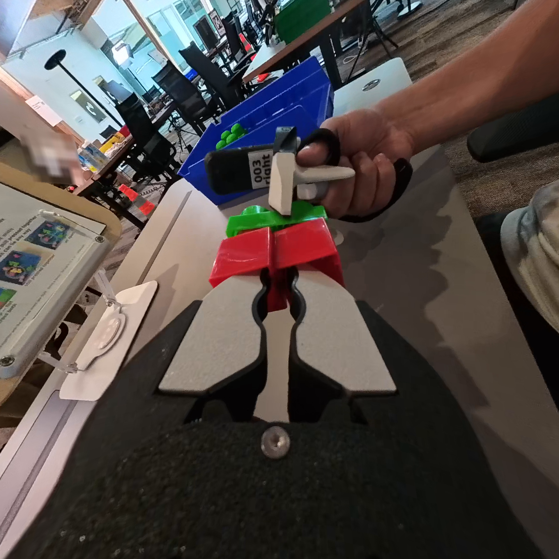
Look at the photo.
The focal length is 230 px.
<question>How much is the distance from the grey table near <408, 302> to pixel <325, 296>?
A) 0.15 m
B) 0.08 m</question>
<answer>A</answer>
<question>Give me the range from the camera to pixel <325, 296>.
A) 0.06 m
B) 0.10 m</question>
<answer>B</answer>
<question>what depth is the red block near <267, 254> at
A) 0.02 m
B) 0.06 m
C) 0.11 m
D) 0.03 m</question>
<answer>C</answer>
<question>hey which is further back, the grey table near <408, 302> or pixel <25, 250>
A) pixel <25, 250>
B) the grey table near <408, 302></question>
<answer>A</answer>
